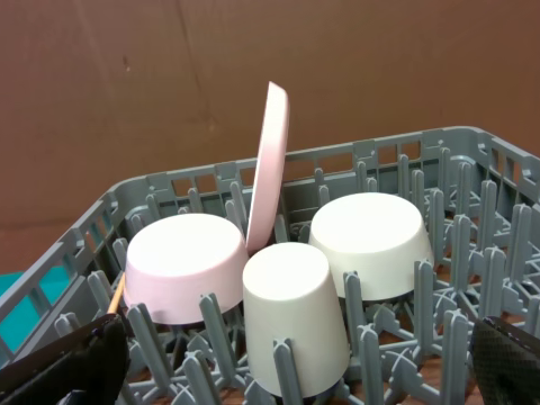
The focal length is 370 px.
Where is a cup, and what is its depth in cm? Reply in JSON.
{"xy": [291, 304], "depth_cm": 21.1}
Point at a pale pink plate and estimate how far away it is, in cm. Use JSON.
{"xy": [273, 136], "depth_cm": 31.2}
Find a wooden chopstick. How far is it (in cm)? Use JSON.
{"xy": [118, 296], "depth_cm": 31.8}
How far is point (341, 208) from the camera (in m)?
0.338
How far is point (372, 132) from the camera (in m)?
0.585
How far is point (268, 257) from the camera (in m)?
0.242
